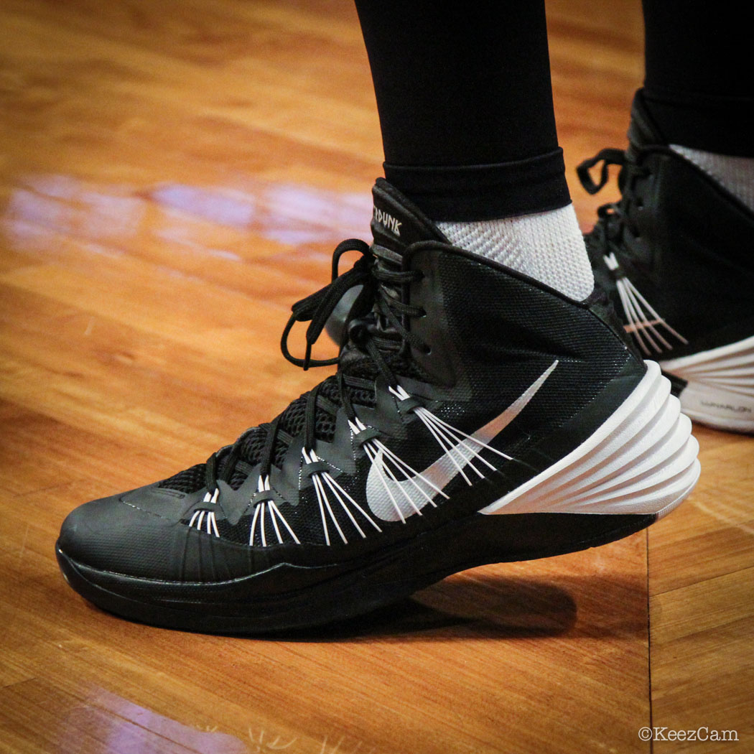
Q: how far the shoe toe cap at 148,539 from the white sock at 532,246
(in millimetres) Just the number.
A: 245
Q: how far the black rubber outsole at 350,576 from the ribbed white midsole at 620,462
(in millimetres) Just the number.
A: 148
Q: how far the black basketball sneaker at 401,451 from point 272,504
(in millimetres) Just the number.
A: 72
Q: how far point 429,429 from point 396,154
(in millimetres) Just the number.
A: 137
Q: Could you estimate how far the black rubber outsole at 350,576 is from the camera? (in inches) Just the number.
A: 27.7
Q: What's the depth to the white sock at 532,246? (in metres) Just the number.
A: 0.681
